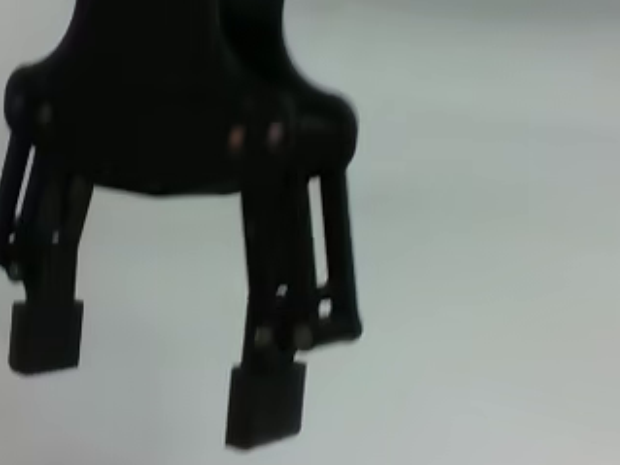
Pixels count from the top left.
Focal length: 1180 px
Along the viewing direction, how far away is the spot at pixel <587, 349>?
approx. 46.0 centimetres

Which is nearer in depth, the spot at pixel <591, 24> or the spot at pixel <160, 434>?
the spot at pixel <160, 434>

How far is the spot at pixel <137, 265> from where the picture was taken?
approx. 47.4 centimetres

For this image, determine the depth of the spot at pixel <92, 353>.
approx. 42.3 centimetres

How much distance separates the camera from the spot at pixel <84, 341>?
approx. 42.9 centimetres

